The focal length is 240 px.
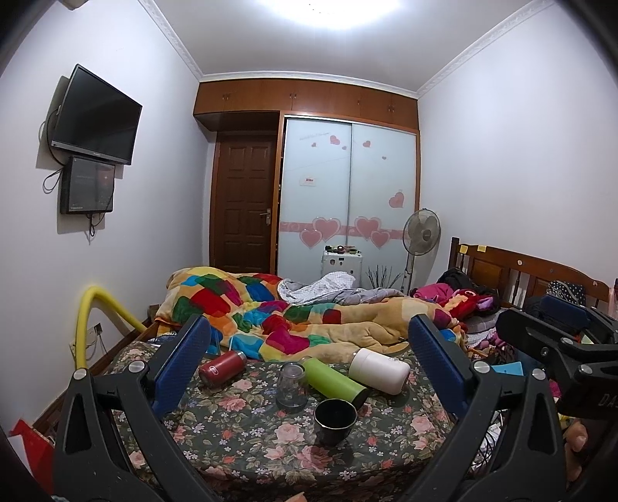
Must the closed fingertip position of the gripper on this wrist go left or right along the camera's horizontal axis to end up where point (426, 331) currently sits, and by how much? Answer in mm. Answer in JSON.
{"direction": "right", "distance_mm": 52}

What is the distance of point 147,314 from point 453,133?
120.87 inches

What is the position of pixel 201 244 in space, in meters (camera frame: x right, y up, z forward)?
(-1.435, 0.063, 2.912)

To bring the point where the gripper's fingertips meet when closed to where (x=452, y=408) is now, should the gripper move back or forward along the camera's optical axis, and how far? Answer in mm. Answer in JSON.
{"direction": "back", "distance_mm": 72}

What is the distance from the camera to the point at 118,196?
117.0 cm

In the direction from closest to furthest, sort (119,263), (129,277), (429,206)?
1. (119,263)
2. (129,277)
3. (429,206)

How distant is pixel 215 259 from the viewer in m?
3.00

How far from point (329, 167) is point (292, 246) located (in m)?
0.90

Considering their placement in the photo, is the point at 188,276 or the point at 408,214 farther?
the point at 408,214

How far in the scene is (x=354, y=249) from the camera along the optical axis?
7.244 feet

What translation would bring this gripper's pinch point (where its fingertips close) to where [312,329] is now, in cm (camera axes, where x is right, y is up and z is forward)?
(0.9, -29.4, 79.9)

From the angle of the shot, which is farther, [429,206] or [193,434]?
[429,206]

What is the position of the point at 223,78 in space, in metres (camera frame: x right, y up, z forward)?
(-0.976, 1.927, 2.047)

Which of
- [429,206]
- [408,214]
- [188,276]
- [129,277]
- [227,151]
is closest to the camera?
[188,276]

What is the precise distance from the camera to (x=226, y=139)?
9.191ft

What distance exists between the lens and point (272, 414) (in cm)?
39.8

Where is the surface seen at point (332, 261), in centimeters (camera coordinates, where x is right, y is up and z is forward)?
(19.9, -11.3, 212.8)

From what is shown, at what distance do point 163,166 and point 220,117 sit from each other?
99.4 centimetres

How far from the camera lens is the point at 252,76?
81.47 inches

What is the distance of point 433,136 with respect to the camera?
201.4 cm

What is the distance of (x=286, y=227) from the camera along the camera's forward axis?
7.889 feet

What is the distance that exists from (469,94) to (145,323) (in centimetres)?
326.2

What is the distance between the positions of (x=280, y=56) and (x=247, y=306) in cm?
227.7

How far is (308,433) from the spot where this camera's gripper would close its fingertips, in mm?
389

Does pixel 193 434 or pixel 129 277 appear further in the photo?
pixel 129 277

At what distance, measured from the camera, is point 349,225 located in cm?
242.3

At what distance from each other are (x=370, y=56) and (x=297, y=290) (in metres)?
2.18
